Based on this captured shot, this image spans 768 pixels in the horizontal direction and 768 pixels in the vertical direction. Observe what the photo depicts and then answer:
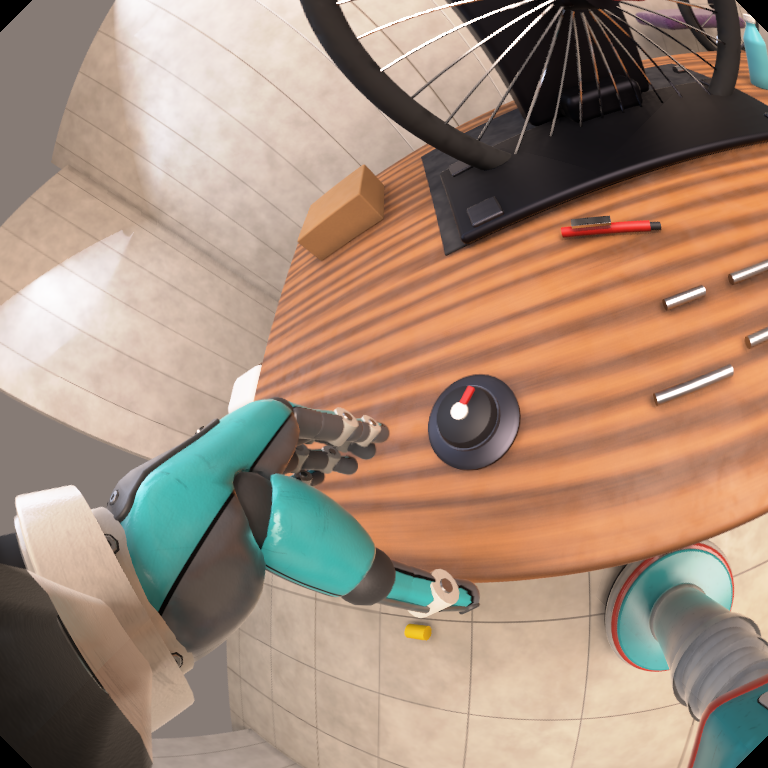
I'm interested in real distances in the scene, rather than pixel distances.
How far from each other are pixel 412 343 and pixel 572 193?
36.3 centimetres

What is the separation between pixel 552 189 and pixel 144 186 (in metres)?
2.39

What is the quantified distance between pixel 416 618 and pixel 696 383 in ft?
3.85

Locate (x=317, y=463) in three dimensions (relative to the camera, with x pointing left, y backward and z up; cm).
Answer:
(2.8, -12.7, -3.3)

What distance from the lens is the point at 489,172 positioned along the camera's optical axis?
0.50 metres

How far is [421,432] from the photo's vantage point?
15.98 inches

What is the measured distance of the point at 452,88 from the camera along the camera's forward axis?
3.504ft

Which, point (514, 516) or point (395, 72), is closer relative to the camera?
point (514, 516)

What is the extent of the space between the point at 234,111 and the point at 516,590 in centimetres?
251.5

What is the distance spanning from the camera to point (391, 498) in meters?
0.39

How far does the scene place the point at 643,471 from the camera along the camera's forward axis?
0.22 metres

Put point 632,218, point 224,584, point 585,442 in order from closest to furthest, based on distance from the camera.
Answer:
point 224,584, point 585,442, point 632,218

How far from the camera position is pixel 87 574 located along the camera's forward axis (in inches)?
0.79

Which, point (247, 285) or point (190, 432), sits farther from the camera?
point (247, 285)

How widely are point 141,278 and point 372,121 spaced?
1.70m

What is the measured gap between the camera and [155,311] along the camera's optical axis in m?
1.59

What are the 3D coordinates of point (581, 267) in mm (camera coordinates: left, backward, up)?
(-263, -341, 155)

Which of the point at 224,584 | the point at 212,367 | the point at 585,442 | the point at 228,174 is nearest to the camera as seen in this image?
the point at 224,584

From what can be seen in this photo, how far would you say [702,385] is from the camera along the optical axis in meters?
0.19

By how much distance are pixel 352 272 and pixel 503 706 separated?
1.42 meters

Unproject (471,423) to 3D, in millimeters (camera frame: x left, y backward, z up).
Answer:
(-94, -327, -42)

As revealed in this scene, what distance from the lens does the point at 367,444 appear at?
0.418 feet
